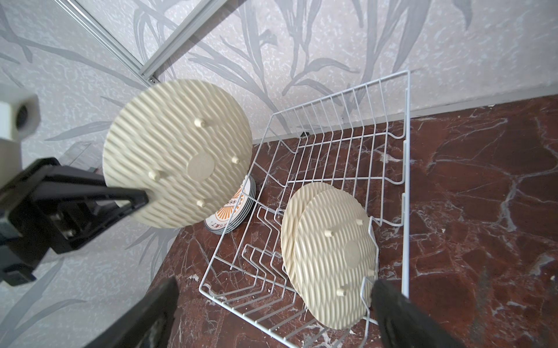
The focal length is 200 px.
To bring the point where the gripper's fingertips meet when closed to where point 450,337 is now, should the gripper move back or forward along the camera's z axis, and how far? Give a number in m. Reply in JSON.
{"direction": "back", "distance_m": 0.035}

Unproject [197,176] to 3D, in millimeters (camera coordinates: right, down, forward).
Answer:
(-89, 2, 231)

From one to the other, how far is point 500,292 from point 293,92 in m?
0.529

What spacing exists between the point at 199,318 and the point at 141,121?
1.576ft

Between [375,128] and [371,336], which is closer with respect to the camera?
[371,336]

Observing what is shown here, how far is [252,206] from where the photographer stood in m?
0.587

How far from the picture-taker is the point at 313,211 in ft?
0.895

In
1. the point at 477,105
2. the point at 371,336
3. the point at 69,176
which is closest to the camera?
the point at 69,176

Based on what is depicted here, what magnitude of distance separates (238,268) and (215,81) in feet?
1.744

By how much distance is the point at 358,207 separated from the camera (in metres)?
0.324

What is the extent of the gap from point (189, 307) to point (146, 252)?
1.077 ft

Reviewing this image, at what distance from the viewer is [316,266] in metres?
0.251

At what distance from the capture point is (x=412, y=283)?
0.294m

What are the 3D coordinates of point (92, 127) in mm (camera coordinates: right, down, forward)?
(-573, -142, 621)

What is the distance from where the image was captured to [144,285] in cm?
72.3

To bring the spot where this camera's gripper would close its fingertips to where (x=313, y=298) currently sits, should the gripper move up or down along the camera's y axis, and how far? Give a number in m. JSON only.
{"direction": "down", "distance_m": 0.093}

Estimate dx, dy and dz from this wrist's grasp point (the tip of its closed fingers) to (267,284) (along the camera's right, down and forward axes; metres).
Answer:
(-0.012, 0.172, 0.332)

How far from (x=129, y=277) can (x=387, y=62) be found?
0.971 meters

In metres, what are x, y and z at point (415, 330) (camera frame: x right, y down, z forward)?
(0.048, 0.049, 0.066)

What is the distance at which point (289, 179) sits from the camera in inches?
21.99

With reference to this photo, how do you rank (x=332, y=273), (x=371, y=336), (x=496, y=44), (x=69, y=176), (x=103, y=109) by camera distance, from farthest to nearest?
(x=103, y=109) > (x=496, y=44) > (x=371, y=336) > (x=332, y=273) > (x=69, y=176)

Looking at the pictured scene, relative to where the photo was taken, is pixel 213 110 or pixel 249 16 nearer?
pixel 213 110

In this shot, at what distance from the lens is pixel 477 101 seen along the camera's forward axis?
0.385m

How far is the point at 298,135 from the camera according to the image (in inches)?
25.94

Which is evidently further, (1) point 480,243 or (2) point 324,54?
(2) point 324,54

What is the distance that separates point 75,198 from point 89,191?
10mm

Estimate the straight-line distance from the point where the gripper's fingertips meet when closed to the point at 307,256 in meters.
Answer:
0.167
